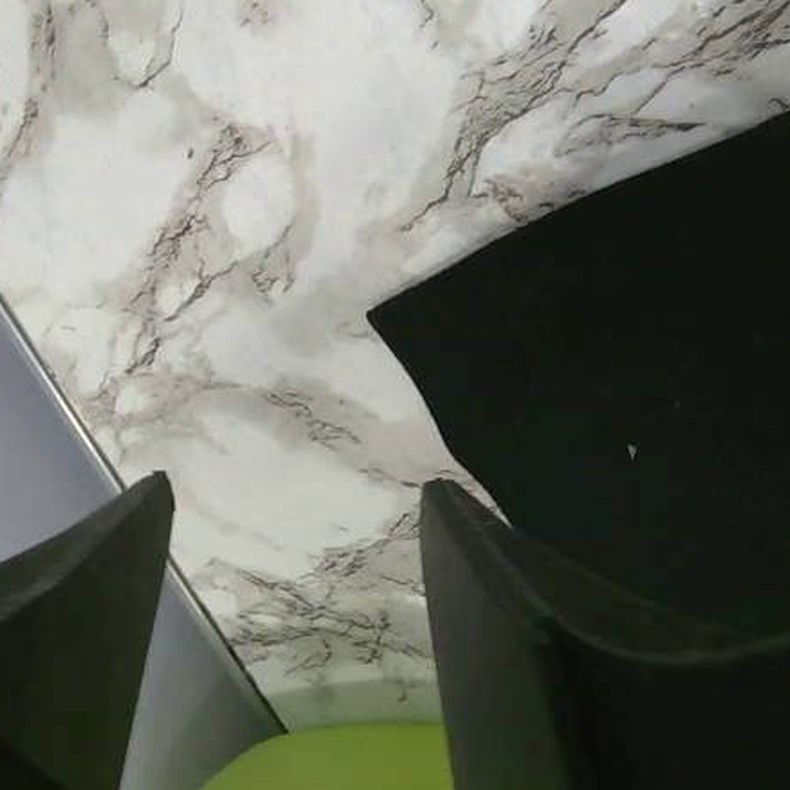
How far sideways must you move the gripper to be aligned with the black garment at column 656, row 369? Measure in centimeters. Positive means right.
Answer:
9.8
What's the along-axis gap between the gripper tips and the black garment at column 656, row 369? Measure in centimeters.
Answer:
5.2
